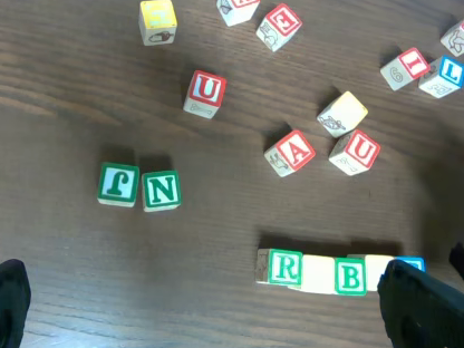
Is the skewed yellow cube @ (157, 17) lost if only the left half of the frame is kept? no
If you stood where the camera is, facing the same way, which way, right or left, would you turn your head to look straight at the red-lettered cube @ (356, 152)? right
Measuring horizontal pixel position from the image's left edge, is the red-lettered cube @ (356, 152) nearer to that edge than the skewed yellow cube @ (157, 17)? no
